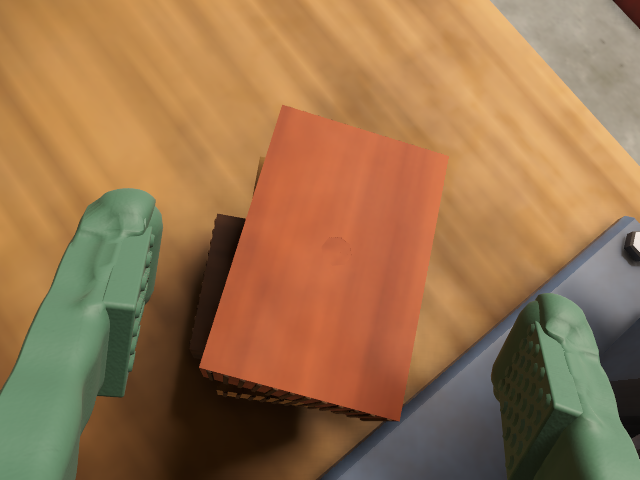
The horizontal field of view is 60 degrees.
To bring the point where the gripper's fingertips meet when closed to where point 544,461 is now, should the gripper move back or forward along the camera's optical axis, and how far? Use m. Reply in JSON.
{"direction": "back", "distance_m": 0.030}

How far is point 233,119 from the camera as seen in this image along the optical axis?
29.9cm

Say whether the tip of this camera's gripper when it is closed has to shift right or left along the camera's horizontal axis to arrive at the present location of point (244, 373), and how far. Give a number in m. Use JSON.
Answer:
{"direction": "left", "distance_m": 0.026}

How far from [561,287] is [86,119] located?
260 millimetres

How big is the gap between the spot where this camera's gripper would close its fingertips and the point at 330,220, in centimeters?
4.6

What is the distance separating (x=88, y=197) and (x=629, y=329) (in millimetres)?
275

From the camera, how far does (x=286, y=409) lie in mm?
257

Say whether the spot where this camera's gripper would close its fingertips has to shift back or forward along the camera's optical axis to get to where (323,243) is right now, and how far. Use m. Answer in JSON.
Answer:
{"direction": "forward", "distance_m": 0.039}

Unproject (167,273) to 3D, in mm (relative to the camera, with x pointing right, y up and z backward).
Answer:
(-74, -16, -268)

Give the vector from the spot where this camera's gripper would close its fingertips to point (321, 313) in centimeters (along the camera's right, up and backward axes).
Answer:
(-0.4, -0.9, -3.2)

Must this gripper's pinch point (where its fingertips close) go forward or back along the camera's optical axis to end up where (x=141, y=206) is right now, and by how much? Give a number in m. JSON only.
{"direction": "back", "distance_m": 0.018}

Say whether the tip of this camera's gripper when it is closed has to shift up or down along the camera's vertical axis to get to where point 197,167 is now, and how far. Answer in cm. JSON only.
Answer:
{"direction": "up", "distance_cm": 5.1}

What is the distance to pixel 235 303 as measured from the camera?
0.16m

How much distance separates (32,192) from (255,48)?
0.467 ft

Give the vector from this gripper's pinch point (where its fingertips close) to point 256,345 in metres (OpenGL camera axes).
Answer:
(-0.023, -0.017, -0.026)

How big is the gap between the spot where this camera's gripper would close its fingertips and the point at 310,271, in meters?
0.04

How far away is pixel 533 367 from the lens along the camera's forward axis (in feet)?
0.38

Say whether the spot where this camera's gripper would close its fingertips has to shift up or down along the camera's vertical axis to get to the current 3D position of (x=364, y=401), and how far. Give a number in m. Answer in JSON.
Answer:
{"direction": "down", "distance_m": 0.034}

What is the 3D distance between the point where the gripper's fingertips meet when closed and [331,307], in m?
0.03

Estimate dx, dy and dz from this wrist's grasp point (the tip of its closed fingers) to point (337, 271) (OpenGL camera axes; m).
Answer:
(0.001, 0.004, -0.037)
